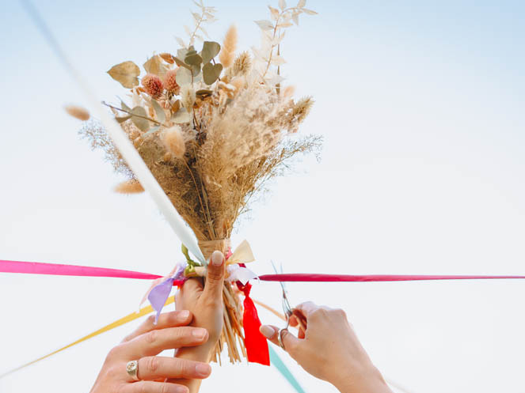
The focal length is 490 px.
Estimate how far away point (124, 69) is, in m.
0.45
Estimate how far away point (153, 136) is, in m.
0.46
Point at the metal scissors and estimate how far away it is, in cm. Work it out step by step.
Position in the image: (286, 307)
Opposite edges: (272, 260), (284, 348)
Size in pixels = sqrt((284 - 272)^2 + (348 - 260)^2) = 89 px
Actual size: about 8.8 cm
Depth = focal length * actual size / size in pixels = 490 * 8.8 / 89 = 48.4 cm
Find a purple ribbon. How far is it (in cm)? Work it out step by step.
Position in the image: (164, 289)
Opposite edges: (154, 322), (182, 263)
Size in pixels = sqrt((182 - 154)^2 + (322 - 263)^2) = 65 px
Actual size: about 6.0 cm
Depth = focal length * actual size / size in pixels = 490 * 6.0 / 65 = 45.2 cm
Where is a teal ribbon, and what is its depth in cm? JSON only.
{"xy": [302, 392], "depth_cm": 49.0}
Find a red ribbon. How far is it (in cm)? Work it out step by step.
Position in the image: (252, 330)
Opposite edges: (240, 281), (260, 363)
Size in pixels = sqrt((260 - 240)^2 + (363 - 281)^2) = 84 px
Actual size: about 8.0 cm
Depth = focal length * actual size / size in pixels = 490 * 8.0 / 84 = 46.7 cm
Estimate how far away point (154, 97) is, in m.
0.46
